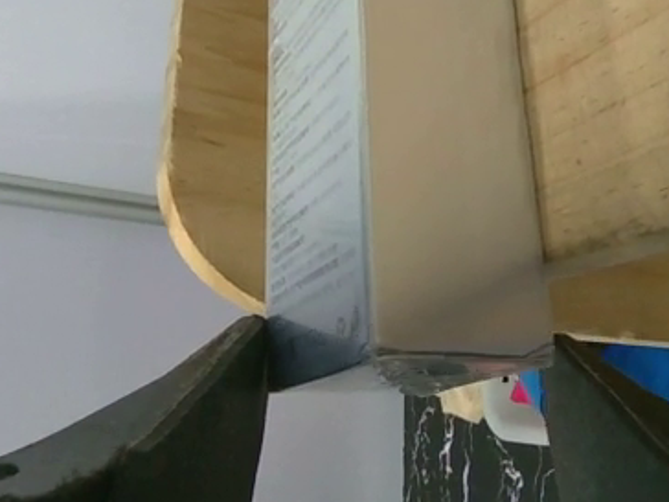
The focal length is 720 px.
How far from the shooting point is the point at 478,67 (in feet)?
0.443

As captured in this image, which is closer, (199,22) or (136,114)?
(199,22)

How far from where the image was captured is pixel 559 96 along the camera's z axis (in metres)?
0.129

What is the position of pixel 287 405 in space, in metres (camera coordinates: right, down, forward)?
(-0.061, 0.208, 0.984)

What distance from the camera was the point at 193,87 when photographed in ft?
0.627

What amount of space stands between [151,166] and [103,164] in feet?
0.170

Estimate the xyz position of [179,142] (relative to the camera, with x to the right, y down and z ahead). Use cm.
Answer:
(-3.9, -2.7, 18.7)

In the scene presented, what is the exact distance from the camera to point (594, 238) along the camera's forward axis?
0.384ft

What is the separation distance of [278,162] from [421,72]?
0.131 ft

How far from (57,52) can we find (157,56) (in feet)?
0.251

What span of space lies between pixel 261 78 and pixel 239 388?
0.103 meters

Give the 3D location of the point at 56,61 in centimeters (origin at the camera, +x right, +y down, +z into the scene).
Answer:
(-21.7, -14.9, 58.9)

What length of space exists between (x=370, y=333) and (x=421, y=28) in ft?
0.192

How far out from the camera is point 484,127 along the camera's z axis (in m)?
0.131

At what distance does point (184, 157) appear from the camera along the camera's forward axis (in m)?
0.187

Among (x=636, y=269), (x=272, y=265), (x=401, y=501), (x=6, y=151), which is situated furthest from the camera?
(x=401, y=501)

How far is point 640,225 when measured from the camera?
4.26 inches

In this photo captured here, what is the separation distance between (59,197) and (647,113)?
2.864ft

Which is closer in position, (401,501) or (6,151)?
(6,151)

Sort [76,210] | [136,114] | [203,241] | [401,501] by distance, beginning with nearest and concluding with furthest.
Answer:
[203,241] → [136,114] → [76,210] → [401,501]

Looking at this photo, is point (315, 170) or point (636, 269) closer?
point (315, 170)

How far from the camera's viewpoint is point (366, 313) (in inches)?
4.43

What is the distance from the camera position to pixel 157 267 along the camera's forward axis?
37.03 inches
